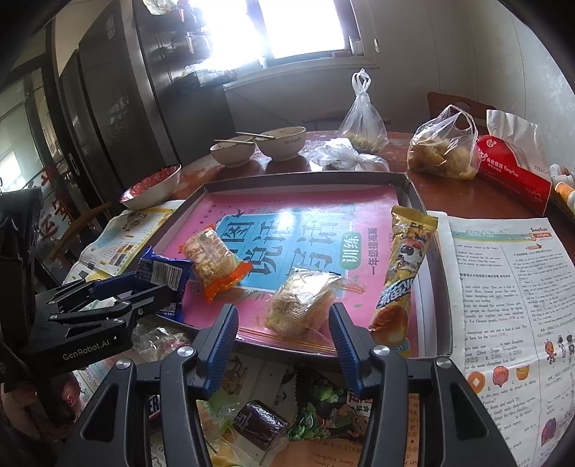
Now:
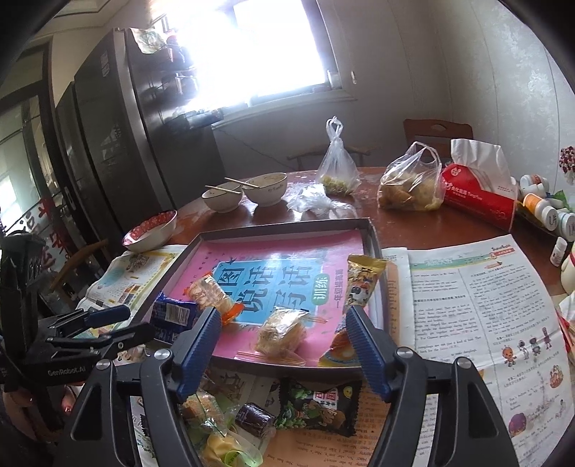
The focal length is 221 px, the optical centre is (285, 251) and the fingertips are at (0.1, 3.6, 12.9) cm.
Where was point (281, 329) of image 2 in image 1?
[305, 299]
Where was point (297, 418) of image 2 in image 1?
[320, 428]
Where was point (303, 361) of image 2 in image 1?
[332, 346]
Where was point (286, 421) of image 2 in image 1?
[305, 432]
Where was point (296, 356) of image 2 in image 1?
[322, 338]
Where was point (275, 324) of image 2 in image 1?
[296, 291]
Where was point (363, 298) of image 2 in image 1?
[417, 261]
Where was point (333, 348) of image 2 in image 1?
[375, 329]
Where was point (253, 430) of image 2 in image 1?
[258, 441]
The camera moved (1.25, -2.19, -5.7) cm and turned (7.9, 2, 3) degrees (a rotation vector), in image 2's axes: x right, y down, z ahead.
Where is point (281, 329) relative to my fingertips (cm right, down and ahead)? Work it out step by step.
In image 1: (305, 299)
Lens distortion: small
With the camera's turn undone = (305, 299) rotated by (-7.9, -2, -3) degrees = (301, 331)
Shift in x = 301 - 281 = 20 px
Pixels from centre = 301 - 285 = 16 px
Depth = (focal length * move right - pixels from centre * move ahead) / shift = (221 * 1.25 - 16 * (-5.7)) / 20 = (276.25 - (-91.2)) / 20 = 367.45 / 20 = 18.4 cm
Right of the camera ~ -0.3 cm
Down from the camera ~ 6.8 cm
Offset = (right, down, depth) - fingertips = (-0.3, 6.8, 18.4) - (0.1, 3.6, 12.9) = (-0.4, 3.2, 5.5) cm
Would closing now pinch that exact spot? no
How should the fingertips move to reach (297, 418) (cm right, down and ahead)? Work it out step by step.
In image 1: (320, 428)
Lens distortion: noticeable, but triangulation still works here
With the camera's turn undone = (320, 428) rotated by (-7.9, -2, -3) degrees = (328, 481)
Shift in y = 481 - 418 = 63 px
Pixels from centre = 481 - 251 = 230 px
Depth = (focal length * move down - pixels from centre * move ahead) / shift = (221 * (-2.19) - 230 * (-5.7)) / 63 = (-483.99 - (-1311)) / 63 = 827.01 / 63 = 13.1 cm
Right of the camera ~ 0.9 cm
Down from the camera ~ 12.6 cm
Offset = (right, down, depth) - fingertips = (0.9, 12.6, 13.1) - (0.1, 3.6, 12.9) = (0.8, 9.0, 0.2) cm
Would closing now pinch that exact spot? no
